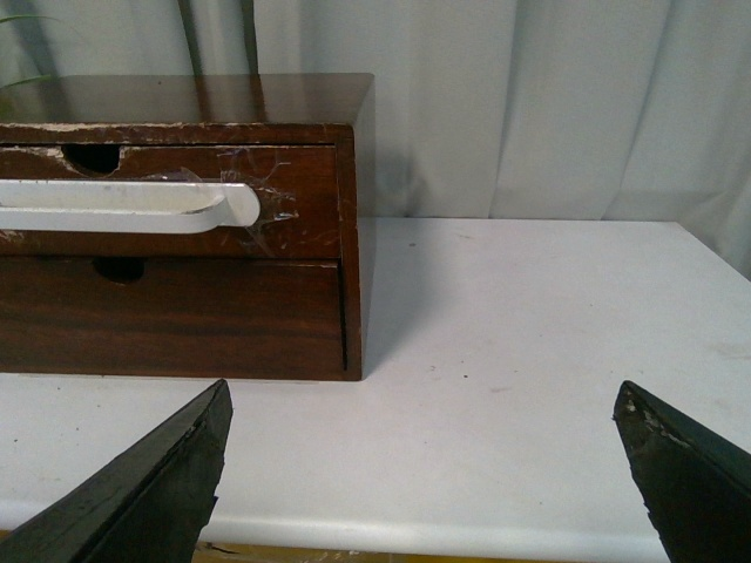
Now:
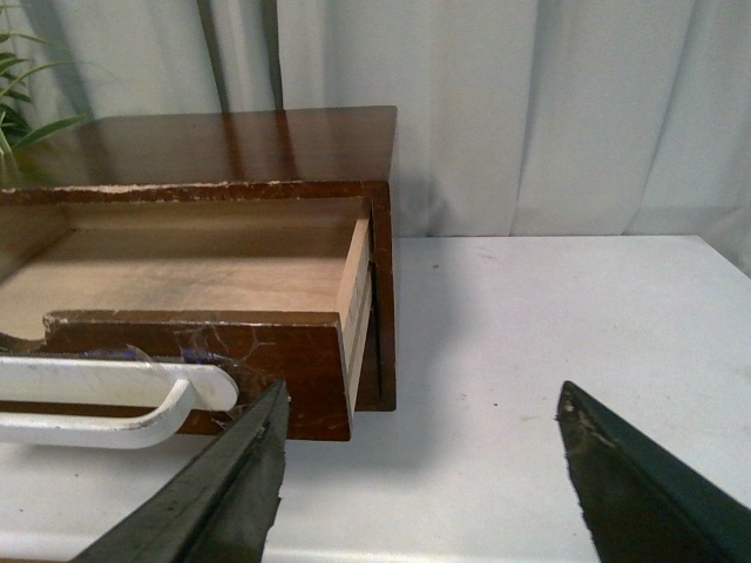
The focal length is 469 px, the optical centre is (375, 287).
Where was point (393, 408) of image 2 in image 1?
[358, 379]
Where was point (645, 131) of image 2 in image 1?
[626, 112]
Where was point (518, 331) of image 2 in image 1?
[492, 307]
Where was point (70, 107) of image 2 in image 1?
[34, 67]
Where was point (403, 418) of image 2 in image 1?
[368, 388]
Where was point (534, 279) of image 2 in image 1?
[511, 259]
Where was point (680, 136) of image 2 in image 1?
[660, 118]
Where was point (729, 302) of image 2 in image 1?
[705, 284]
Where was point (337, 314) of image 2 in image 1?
moved
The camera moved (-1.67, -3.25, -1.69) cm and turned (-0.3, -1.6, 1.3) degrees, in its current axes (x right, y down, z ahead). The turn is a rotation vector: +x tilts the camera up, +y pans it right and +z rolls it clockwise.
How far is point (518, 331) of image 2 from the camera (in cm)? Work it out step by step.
Match in image 1: (492, 307)
Lens distortion: small
With the camera's turn undone = (492, 307) rotated by (0.3, 1.6, -1.3) degrees = (506, 302)
Shift in y = 302 - 331 = -29 px
Pixels from centre = 302 - 287 = 15 px
Depth = (focal length · move down - pixels from centre · move ahead) / shift = (469 · (-3.25) - 15 · (-1.69)) / (-29) = (-1524.25 - (-25.35)) / (-29) = -1498.9 / (-29) = 51.7 cm
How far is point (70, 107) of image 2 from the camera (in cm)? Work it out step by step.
Match in image 1: (34, 67)
Lens distortion: small
With the camera's turn undone = (34, 67) rotated by (0.3, 1.6, -1.3) degrees = (48, 76)
Shift in y = 76 - 107 = -31 px
Pixels from centre = 76 - 287 = -211 px
Depth = (focal length · move down - pixels from centre · move ahead) / shift = (469 · (-3.25) - (-211) · (-1.69)) / (-31) = (-1524.25 - 356.59) / (-31) = -1880.84 / (-31) = 60.7 cm
